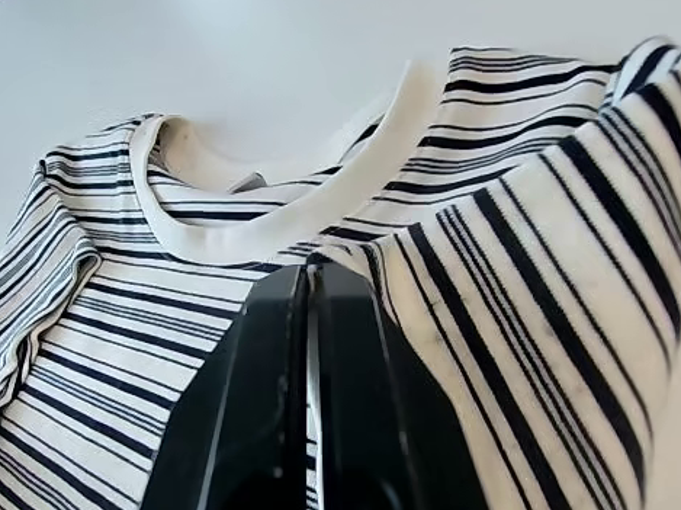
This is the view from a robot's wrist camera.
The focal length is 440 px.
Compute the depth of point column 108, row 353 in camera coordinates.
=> About 18.8 centimeters
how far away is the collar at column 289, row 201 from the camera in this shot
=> About 17.5 centimeters
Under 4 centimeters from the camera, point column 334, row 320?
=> No
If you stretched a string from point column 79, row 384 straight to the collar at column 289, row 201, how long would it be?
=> About 12.1 centimeters
